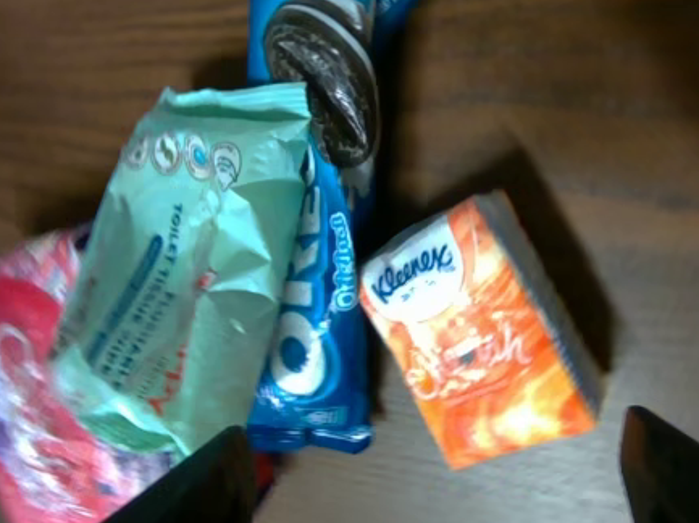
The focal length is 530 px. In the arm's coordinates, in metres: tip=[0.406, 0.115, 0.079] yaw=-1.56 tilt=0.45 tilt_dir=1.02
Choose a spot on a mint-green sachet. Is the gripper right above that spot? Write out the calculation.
Mint-green sachet: at (171, 312)
Where the gripper would land: (501, 358)
Gap right in the picture ≈ -0.094 m
Gap up in the picture ≈ 0.010 m
Picture right, in the arm's axes = (cos(yaw), sin(yaw)) = (cos(-1.56), sin(-1.56)) = (0.011, -1.000)
Picture up, in the arm's axes = (-sin(yaw), cos(yaw)) = (1.000, 0.011)
Move = gap right × picture right + gap up × picture up = -0.094 × (0.011, -1.000) + 0.010 × (1.000, 0.011) = (0.009, 0.094) m
Goal = tip + move = (0.406, 0.115) + (0.009, 0.094) = (0.415, 0.209) m
Distance to move = √(0.009² + 0.094²) = 0.094 m
Lined up (within 0.02 m)? 0.094 ≥ 0.02, so no
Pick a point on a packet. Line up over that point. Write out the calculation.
Packet: at (457, 297)
Where the gripper would land: (501, 358)
Gap right in the picture ≈ -0.013 m
Gap up in the picture ≈ 0.016 m
Picture right, in the arm's axes = (cos(yaw), sin(yaw)) = (cos(-1.56), sin(-1.56)) = (0.011, -1.000)
Picture up, in the arm's axes = (-sin(yaw), cos(yaw)) = (1.000, 0.011)
Move = gap right × picture right + gap up × picture up = -0.013 × (0.011, -1.000) + 0.016 × (1.000, 0.011) = (0.016, 0.013) m
Goal = tip + move = (0.406, 0.115) + (0.016, 0.013) = (0.422, 0.128) m
Distance to move = √(0.016² + 0.013²) = 0.021 m
Lined up before the move (within 0.02 m)? 0.021 ≥ 0.02, so no
